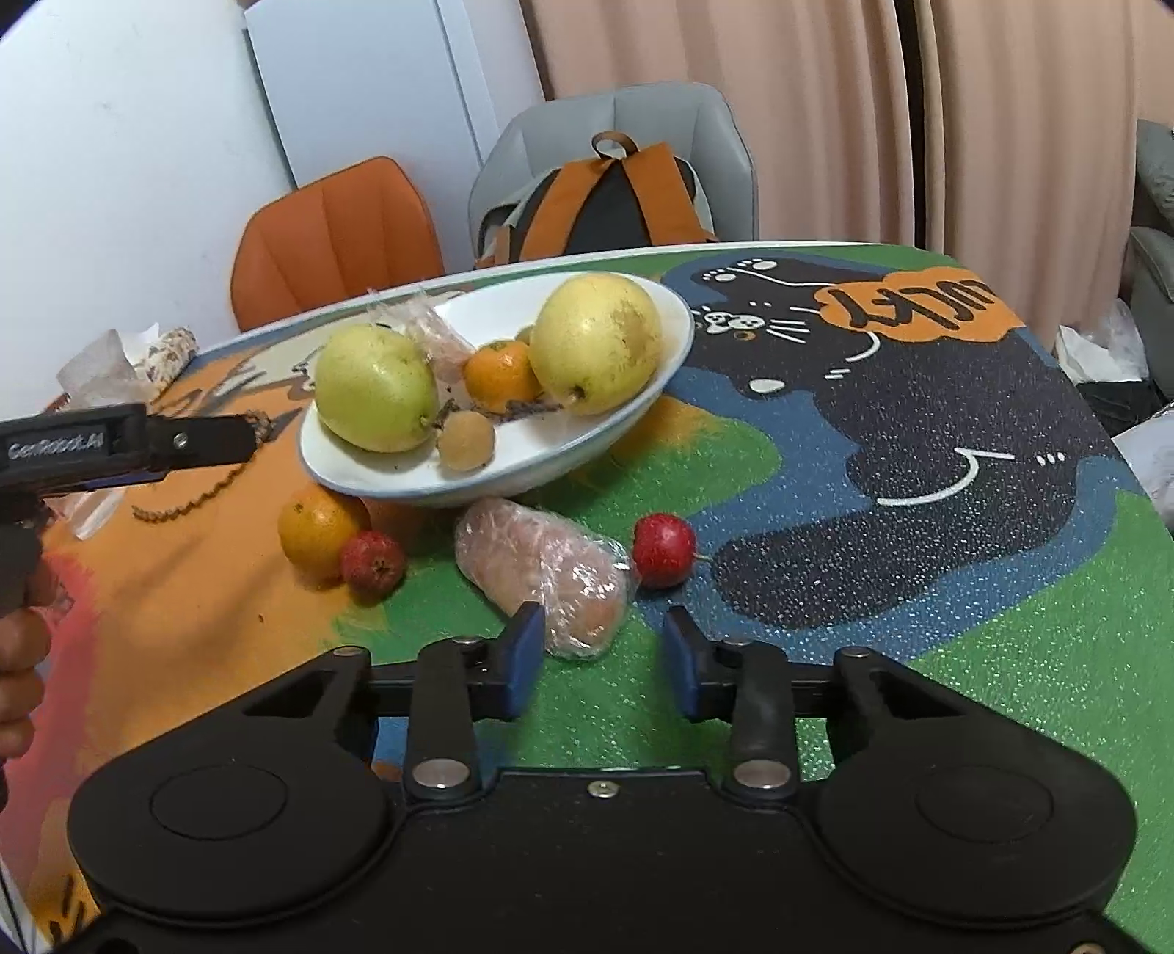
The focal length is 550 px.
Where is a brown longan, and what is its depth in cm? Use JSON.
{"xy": [464, 439], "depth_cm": 23.7}
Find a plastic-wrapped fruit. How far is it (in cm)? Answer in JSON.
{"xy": [547, 573], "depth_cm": 17.4}
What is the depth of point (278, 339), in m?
0.54
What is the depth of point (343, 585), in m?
0.22
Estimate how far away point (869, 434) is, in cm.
22.5
